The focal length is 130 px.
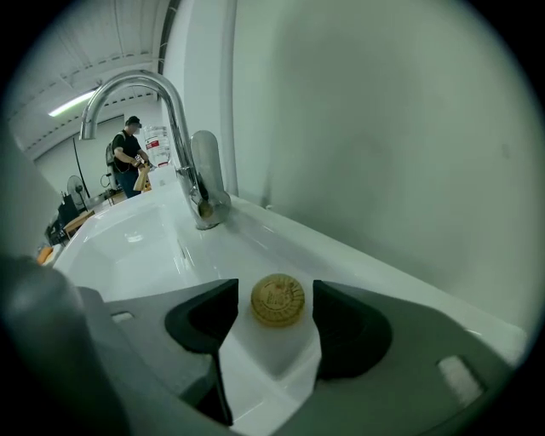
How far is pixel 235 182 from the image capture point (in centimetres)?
49.1

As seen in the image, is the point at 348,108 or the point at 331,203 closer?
the point at 348,108

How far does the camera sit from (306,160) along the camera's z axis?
0.246 meters

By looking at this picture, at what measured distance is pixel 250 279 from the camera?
0.438ft

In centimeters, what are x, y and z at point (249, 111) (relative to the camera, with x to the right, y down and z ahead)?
(-6.7, -30.6, 30.6)

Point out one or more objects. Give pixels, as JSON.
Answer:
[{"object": "person", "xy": [129, 157]}, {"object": "round tan embossed disc", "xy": [278, 301]}]

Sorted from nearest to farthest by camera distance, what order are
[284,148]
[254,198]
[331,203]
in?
[331,203], [284,148], [254,198]

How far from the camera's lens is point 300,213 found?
30.9cm

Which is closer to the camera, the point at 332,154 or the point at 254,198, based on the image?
the point at 332,154

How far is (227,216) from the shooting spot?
18.9 centimetres

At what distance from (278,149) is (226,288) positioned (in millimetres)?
303

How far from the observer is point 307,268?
0.409 feet

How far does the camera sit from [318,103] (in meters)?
0.180

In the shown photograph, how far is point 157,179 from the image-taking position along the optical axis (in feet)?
3.261

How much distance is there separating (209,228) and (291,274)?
0.509 feet

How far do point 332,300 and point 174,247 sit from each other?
1.399 feet

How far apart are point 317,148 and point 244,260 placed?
0.751ft

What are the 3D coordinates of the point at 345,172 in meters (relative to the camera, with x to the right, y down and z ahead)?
(0.124, -0.079, 0.200)
